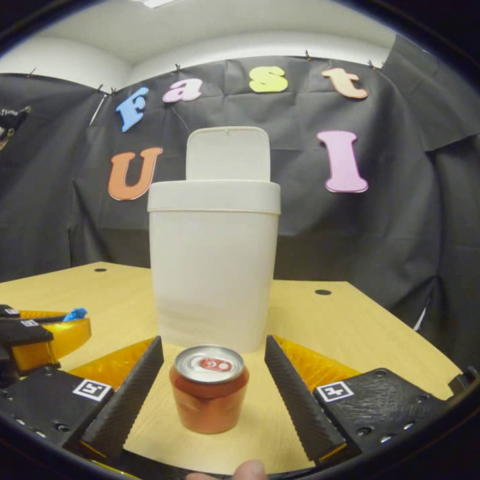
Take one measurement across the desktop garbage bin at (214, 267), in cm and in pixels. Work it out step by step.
True size ≈ 18.4 cm
Edges: (148, 232), (277, 242)
Size in the image = sqrt((277 - 148)^2 + (242 - 232)^2) = 129 px
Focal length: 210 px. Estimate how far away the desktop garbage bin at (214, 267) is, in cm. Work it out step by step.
Depth = focal length * true size / size in the image = 210 * 18.4 / 129 = 30.0 cm
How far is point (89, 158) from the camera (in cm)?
96.2
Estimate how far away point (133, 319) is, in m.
0.416
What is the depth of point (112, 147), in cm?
94.2
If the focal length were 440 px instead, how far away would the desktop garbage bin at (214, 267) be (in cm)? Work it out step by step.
Depth = focal length * true size / size in the image = 440 * 18.4 / 129 = 62.8 cm
